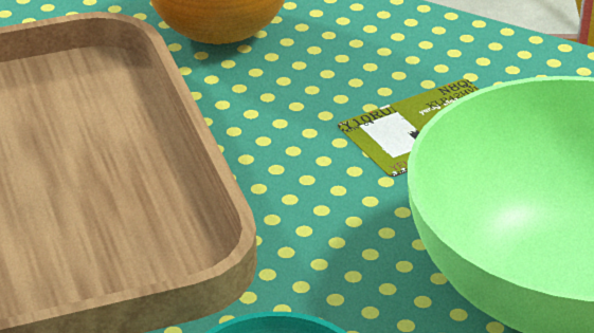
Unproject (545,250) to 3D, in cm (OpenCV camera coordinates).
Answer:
(11.9, 4.0, 68.9)

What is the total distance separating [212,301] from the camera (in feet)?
2.152

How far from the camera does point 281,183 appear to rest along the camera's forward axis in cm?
73.6

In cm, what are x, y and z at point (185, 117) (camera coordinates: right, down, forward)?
(-5.8, -2.5, 75.6)

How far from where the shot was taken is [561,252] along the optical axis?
688 millimetres

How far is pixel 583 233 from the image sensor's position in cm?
69.9

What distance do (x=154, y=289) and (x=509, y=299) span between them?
15.8 centimetres

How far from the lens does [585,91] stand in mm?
704

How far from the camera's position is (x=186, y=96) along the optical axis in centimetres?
75.9

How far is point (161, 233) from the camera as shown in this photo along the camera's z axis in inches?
27.60

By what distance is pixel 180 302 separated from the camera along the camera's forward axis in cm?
64.8

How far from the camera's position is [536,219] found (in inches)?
27.73

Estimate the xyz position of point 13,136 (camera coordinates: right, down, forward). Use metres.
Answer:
(-0.149, -0.016, 0.763)
